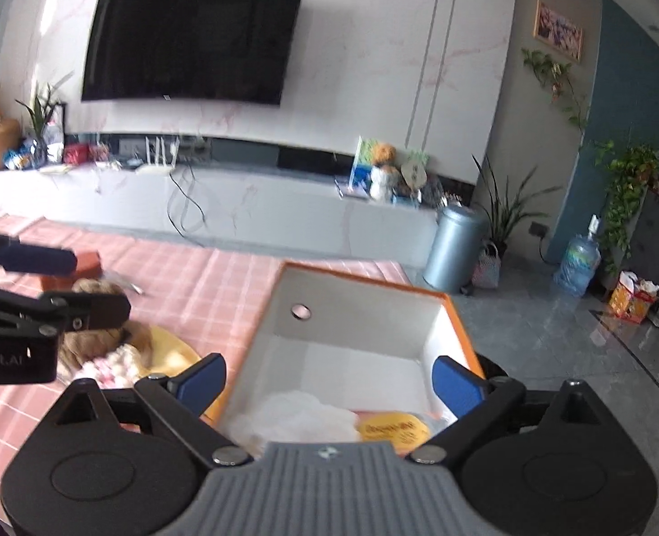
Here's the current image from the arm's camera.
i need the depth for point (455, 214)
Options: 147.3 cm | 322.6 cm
147.3 cm
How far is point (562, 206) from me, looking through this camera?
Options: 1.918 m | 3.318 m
1.918 m
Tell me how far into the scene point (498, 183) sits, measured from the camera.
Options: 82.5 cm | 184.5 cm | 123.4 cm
184.5 cm
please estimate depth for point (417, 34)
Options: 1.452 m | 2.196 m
1.452 m
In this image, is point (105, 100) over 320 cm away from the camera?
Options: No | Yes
No
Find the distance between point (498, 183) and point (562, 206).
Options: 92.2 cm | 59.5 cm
59.5 cm
